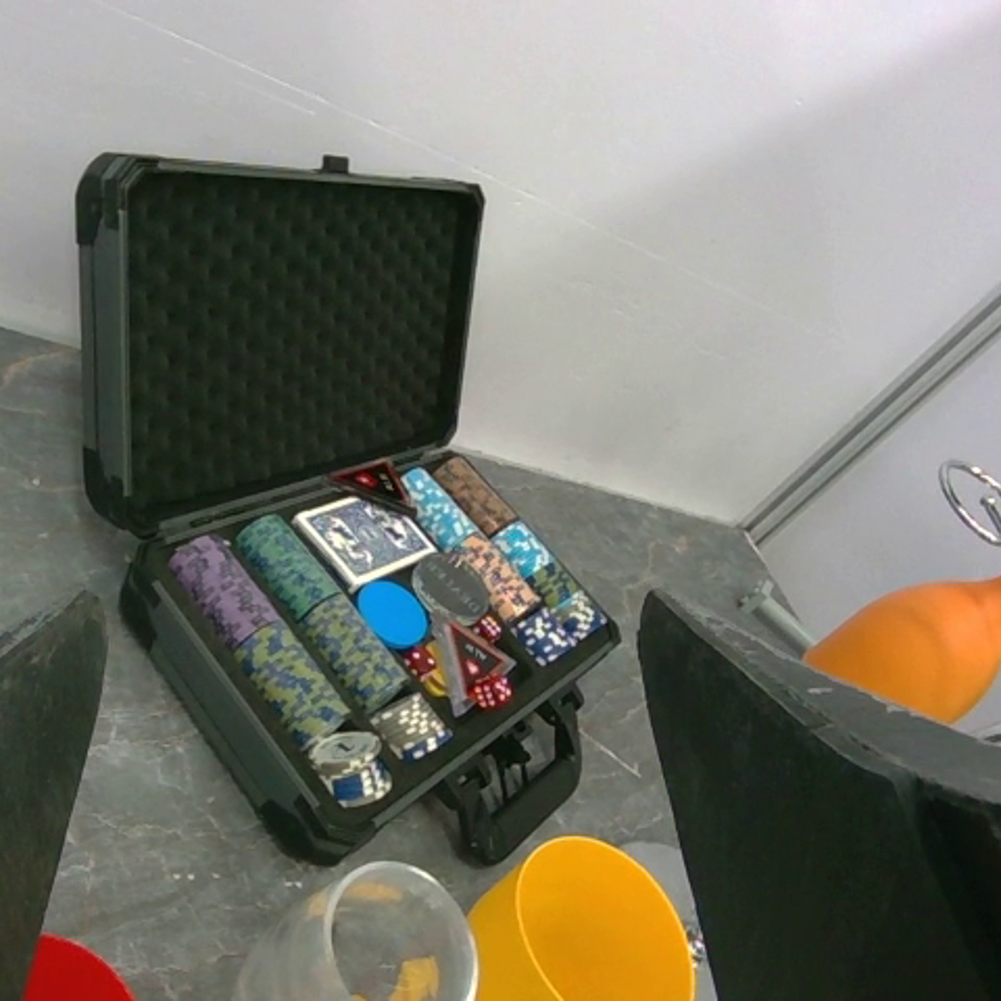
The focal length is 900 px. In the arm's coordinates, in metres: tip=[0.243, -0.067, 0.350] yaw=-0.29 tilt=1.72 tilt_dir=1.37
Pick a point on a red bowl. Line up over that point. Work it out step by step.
Red bowl: at (71, 960)
Going straight down, the gripper lands: below the image
Error right in the image ≈ -0.007 m
Error up in the image ≈ 0.009 m
Image right, in the arm's axes = (cos(yaw), sin(yaw)) = (cos(-0.29), sin(-0.29)) = (0.958, -0.286)
Image up, in the arm's axes = (-sin(yaw), cos(yaw)) = (0.286, 0.958)
Move = error right * image right + error up * image up = -0.007 * (0.958, -0.286) + 0.009 * (0.286, 0.958) = (-0.004, 0.011) m
Goal = tip + move = (0.243, -0.067) + (-0.004, 0.011) = (0.239, -0.056) m
Distance to move = sqrt((-0.004)^2 + 0.011^2) = 0.012 m
Lined up already (within 0.02 m)? 0.012 < 0.02, so yes
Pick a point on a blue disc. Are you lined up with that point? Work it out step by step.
Blue disc: at (391, 609)
Going straight down, the gripper lands: below the image
Error right in the image ≈ 0.151 m
Error up in the image ≈ 0.295 m
Image right, in the arm's axes = (cos(yaw), sin(yaw)) = (cos(-0.29), sin(-0.29)) = (0.958, -0.286)
Image up, in the arm's axes = (-sin(yaw), cos(yaw)) = (0.286, 0.958)
Move = error right * image right + error up * image up = 0.151 * (0.958, -0.286) + 0.295 * (0.286, 0.958) = (0.229, 0.239) m
Goal = tip + move = (0.243, -0.067) + (0.229, 0.239) = (0.472, 0.172) m
Distance to move = sqrt(0.229^2 + 0.239^2) = 0.331 m
Lined up (within 0.02 m)? 0.331 >= 0.02, so no
